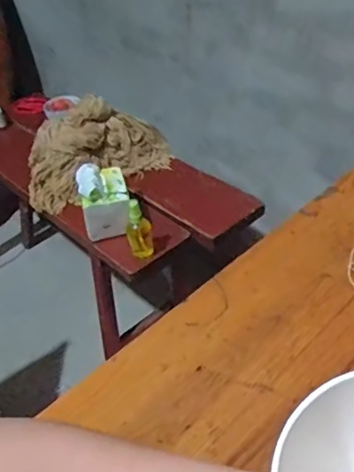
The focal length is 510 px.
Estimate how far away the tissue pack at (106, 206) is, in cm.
104.1
